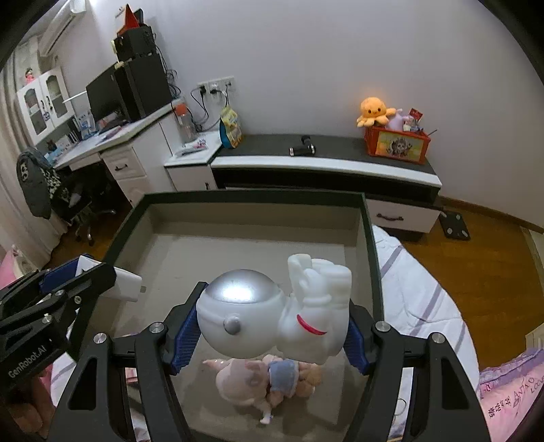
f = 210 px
What's the distance to the spot at pixel [195, 328] from the camera position, in mm? No need to be exact. 88
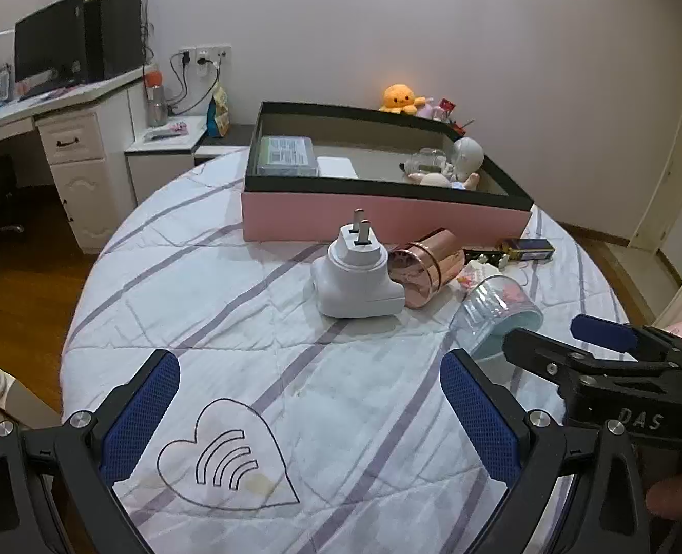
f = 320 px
What's the distance to the spot at pixel [121, 86] from the camera position, in mm? No need to be exact. 833
